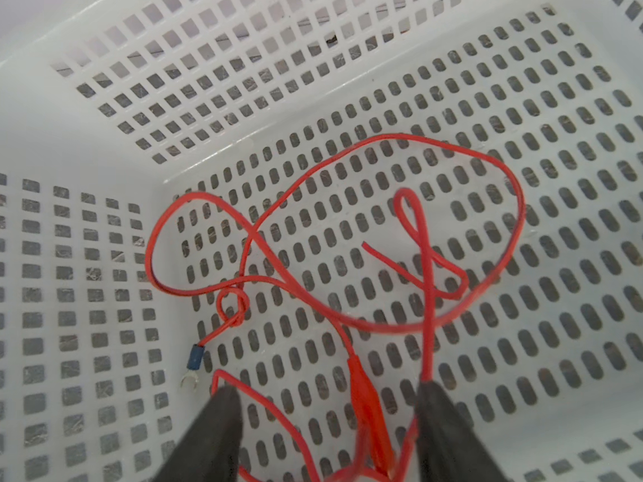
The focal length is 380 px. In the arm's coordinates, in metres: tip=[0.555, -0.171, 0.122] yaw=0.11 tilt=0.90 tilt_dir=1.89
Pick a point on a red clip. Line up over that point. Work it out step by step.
Red clip: pixel (364, 404)
Where the gripper would land: (364, 391)
Error right in the picture ≈ 0.000 m
Error up in the picture ≈ -0.004 m
Picture right, in the arm's axes = (cos(yaw), sin(yaw)) = (cos(0.11), sin(0.11)) = (0.994, 0.110)
Picture up, in the arm's axes = (-sin(yaw), cos(yaw)) = (-0.110, 0.994)
Move = error right × picture right + error up × picture up = 0.000 × (0.994, 0.110) + (-0.004) × (-0.110, 0.994) = (0.000, -0.004) m
New position = tip + move = (0.555, -0.171) + (0.000, -0.004) = (0.555, -0.175) m
Length of the move = √(0.000² + (-0.004)²) = 0.004 m
Lined up to begin with (within 0.02 m)? 0.004 < 0.02, so yes
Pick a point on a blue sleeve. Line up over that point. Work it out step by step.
Blue sleeve: pixel (194, 357)
Where the gripper would land: (364, 391)
Error right in the picture ≈ -0.091 m
Error up in the picture ≈ 0.015 m
Picture right, in the arm's axes = (cos(yaw), sin(yaw)) = (cos(0.11), sin(0.11)) = (0.994, 0.110)
Picture up, in the arm's axes = (-sin(yaw), cos(yaw)) = (-0.110, 0.994)
Move = error right × picture right + error up × picture up = -0.091 × (0.994, 0.110) + 0.015 × (-0.110, 0.994) = (-0.092, 0.005) m
New position = tip + move = (0.555, -0.171) + (-0.092, 0.005) = (0.463, -0.166) m
Length of the move = √((-0.092)² + 0.005²) = 0.092 m
Lined up to begin with (within 0.02 m)? 0.092 ≥ 0.02, so no
